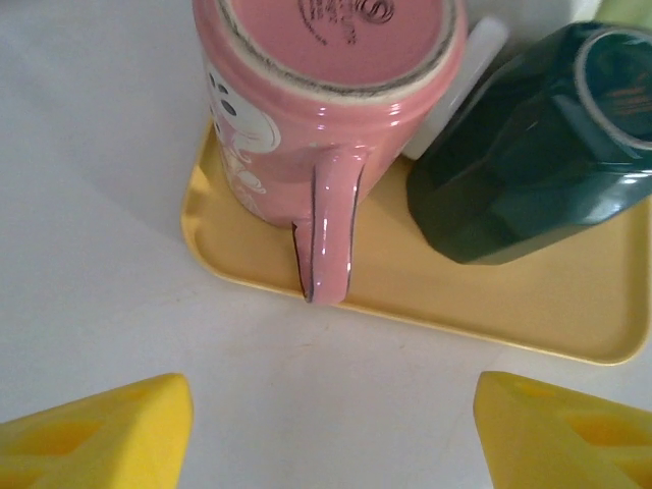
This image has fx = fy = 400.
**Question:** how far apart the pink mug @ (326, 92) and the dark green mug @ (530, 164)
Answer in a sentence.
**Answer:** I'd say 85 mm.

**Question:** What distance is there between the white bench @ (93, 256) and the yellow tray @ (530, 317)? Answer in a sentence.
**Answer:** The distance is about 240 mm.

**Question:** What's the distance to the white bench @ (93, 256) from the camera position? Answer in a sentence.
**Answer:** That's 202 mm.

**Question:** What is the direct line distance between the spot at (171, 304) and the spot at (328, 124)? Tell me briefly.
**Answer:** About 136 mm, straight-line.

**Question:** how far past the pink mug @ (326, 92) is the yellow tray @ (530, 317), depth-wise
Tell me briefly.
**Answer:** Looks like 120 mm.

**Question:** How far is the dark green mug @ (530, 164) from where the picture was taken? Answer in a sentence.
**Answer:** I'd estimate 146 mm.

